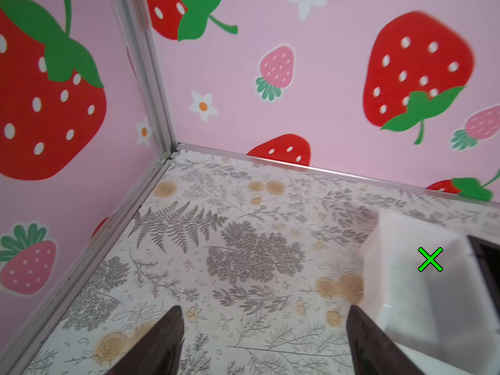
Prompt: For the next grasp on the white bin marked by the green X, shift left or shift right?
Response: right

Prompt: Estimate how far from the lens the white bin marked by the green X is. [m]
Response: 0.336

